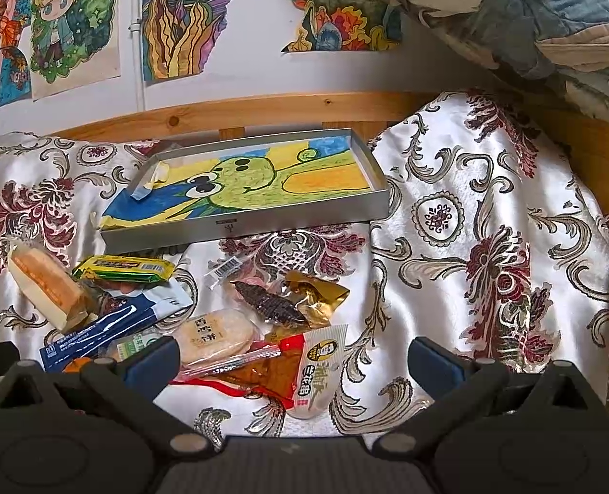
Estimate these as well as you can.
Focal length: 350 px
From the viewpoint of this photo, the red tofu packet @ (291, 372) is 24.9 cm away.
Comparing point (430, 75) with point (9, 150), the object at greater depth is point (430, 75).
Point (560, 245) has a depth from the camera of 27.9 cm.
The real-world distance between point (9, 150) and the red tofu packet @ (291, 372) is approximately 55.4 cm.
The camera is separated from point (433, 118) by 47.7 cm.
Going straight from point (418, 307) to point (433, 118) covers 32.5 cm.
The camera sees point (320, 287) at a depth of 32.5 cm.
